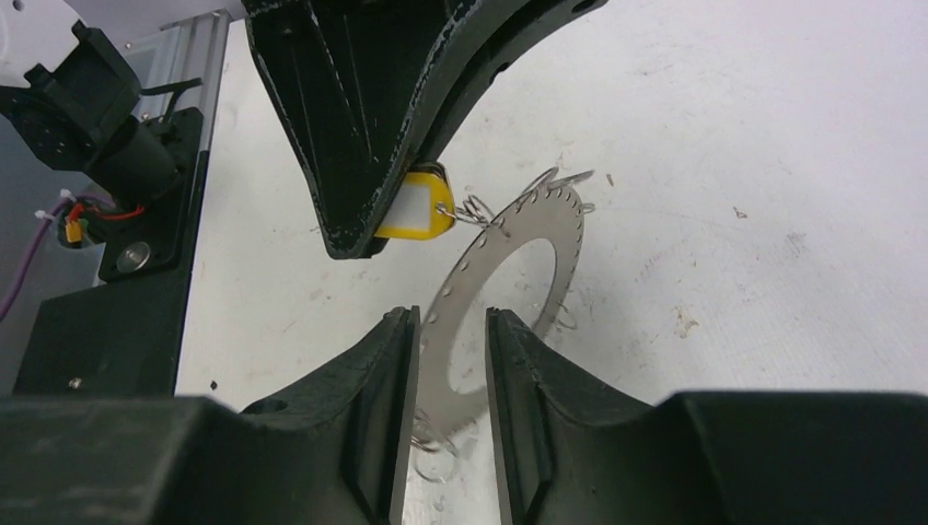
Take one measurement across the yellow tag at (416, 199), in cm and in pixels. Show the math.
True size ≈ 2.2 cm
Edges: (414, 238), (418, 171)
Apparent size = √((418 - 414)² + (238 - 171)²) = 67 px
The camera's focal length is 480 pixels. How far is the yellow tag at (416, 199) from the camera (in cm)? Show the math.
Depth = focal length · true size / apparent size = 480 · 2.2 / 67 = 15.8 cm
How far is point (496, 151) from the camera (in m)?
0.398
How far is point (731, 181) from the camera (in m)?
0.343
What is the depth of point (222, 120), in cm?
49.0
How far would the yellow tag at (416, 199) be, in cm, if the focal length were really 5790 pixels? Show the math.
Depth = focal length · true size / apparent size = 5790 · 2.2 / 67 = 190.1 cm
